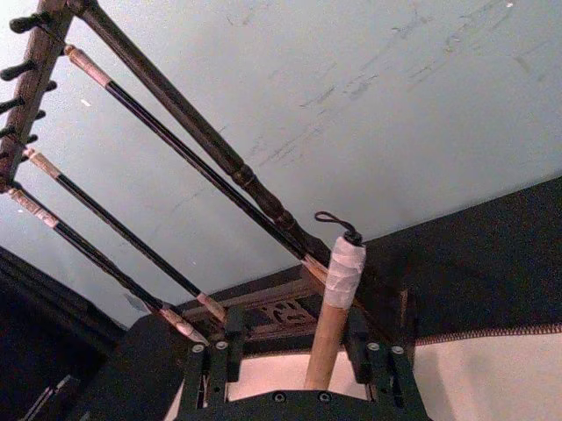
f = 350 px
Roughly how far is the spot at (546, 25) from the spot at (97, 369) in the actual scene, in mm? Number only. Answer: 1186
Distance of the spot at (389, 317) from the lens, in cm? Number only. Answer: 27.3
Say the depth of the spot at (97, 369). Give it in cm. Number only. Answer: 98.6
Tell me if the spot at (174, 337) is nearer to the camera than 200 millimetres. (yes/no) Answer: no
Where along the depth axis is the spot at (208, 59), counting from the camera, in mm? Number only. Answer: 350
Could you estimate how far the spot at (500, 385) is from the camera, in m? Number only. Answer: 0.221
